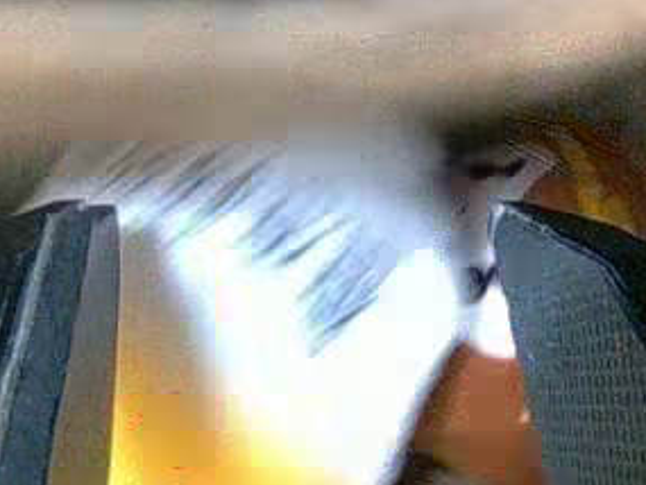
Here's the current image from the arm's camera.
Camera-to-spot at [223, 322] range? Report lengths in cm. Roughly is fine. around 11 cm
Determine whether the spot at [69, 397] is located at a distance greater than 10 cm from the camera. no
Let me know the depth of the spot at [103, 273]. Report lengths in cm. Roughly is fine. around 8 cm
